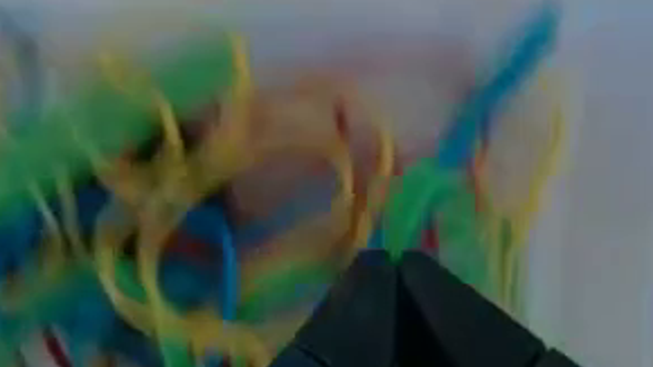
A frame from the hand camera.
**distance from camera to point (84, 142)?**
18.1 centimetres

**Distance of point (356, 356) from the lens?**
7.2 centimetres

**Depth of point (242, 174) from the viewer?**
19.4 centimetres

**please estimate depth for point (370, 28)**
20.7 centimetres

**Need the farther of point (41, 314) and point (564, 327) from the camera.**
point (564, 327)

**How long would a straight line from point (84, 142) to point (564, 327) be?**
14.6 centimetres

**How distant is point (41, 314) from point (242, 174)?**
6.2 centimetres

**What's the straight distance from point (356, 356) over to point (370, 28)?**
14.9 centimetres

